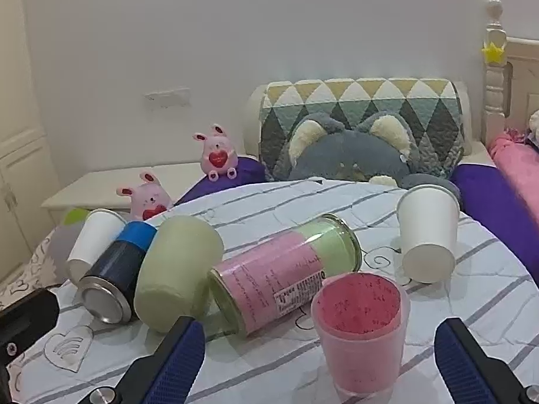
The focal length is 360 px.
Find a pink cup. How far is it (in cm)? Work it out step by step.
Location: (358, 312)
Edges: (347, 393), (365, 273)
Size in the image = √((365 - 347)² + (393 - 273)²) = 121 px
Actual size ≈ 8.7 cm
Depth = focal length × actual size / size in the image = 360 × 8.7 / 121 = 25.9 cm
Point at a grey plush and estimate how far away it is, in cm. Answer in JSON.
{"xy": [345, 155], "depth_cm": 98.8}
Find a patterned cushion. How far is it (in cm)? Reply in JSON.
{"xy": [430, 107], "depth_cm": 104.4}
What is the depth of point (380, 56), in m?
1.15
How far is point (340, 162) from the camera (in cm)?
99.0
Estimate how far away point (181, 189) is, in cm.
128.3
